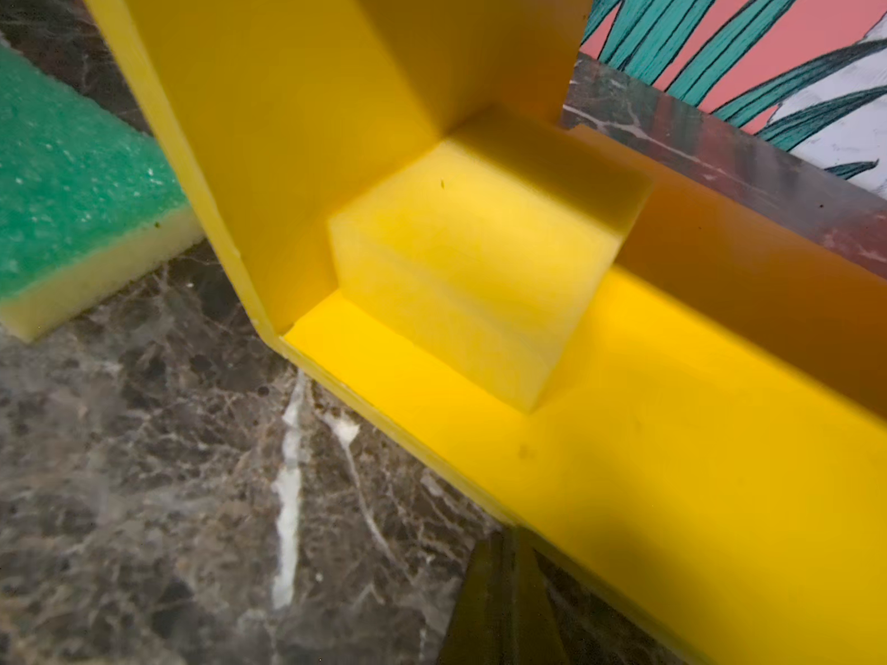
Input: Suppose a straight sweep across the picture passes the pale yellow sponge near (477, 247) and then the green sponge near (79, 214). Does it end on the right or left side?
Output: left
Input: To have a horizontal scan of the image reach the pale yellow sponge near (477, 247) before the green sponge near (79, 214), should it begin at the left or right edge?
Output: right
